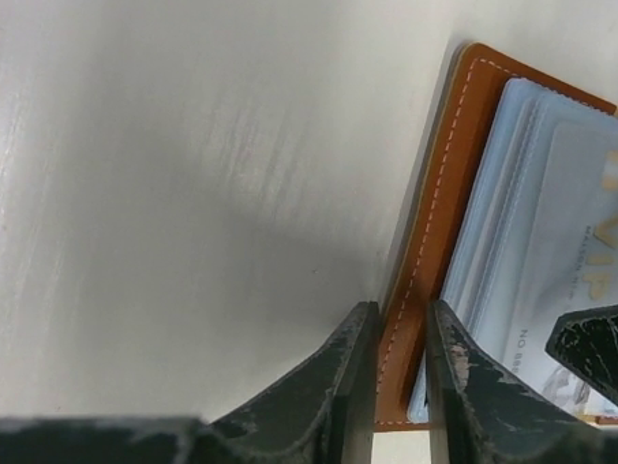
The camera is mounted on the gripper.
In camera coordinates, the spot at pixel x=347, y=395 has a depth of 87 mm.
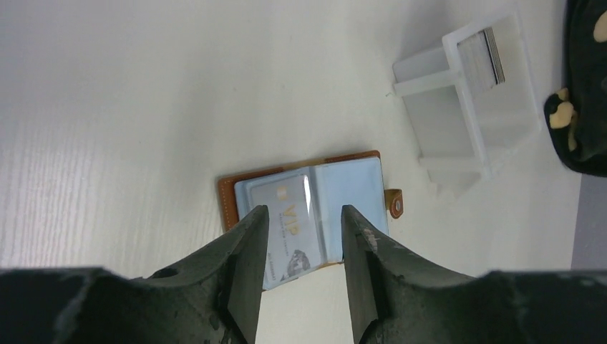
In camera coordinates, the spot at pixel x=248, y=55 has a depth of 252 mm.
